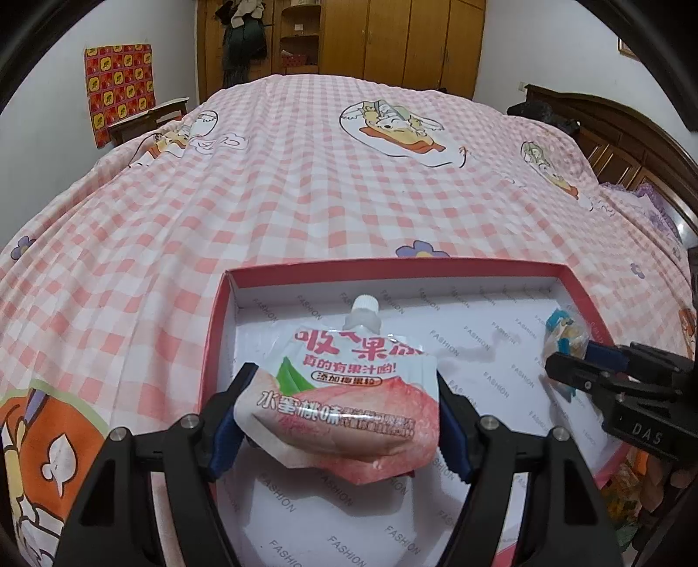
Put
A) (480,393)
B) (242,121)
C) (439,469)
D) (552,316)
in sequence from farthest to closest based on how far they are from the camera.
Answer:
(242,121), (552,316), (480,393), (439,469)

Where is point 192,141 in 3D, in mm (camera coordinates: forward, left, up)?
(389, 277, 298)

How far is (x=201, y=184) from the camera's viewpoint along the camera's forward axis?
25.8cm

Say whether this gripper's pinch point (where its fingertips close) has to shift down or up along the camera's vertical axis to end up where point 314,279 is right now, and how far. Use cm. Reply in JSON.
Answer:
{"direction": "up", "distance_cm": 4.5}

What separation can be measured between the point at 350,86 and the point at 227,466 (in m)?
0.849

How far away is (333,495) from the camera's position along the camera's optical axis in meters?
0.099

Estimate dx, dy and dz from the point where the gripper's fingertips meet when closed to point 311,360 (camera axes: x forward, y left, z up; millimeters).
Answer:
(-29, 10, 11)

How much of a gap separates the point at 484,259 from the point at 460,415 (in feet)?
0.406

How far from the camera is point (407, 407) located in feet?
0.270

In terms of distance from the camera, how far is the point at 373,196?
0.941ft

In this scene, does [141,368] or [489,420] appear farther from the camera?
[141,368]

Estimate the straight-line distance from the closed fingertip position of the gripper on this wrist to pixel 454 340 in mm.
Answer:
79

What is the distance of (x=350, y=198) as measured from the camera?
0.268 m

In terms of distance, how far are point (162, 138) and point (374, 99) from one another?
55.2 centimetres

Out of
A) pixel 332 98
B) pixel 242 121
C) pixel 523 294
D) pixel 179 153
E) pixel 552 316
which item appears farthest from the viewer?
pixel 332 98

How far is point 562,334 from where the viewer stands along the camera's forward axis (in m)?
0.132

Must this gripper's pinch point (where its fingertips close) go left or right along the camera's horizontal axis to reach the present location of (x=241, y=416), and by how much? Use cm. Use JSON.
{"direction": "left", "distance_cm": 3.2}

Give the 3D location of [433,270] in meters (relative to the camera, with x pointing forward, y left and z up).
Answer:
(0.163, -0.061, 0.018)

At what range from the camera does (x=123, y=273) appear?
0.172 metres

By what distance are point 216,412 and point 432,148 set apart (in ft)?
1.730

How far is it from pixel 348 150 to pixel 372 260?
0.314 meters

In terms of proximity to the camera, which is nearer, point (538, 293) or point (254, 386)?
point (254, 386)

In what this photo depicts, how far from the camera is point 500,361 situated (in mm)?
149

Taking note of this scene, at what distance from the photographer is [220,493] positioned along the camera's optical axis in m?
0.082

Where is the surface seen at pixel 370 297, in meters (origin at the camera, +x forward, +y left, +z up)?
(0.156, -0.019, 0.001)

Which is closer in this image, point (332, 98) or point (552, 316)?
point (552, 316)
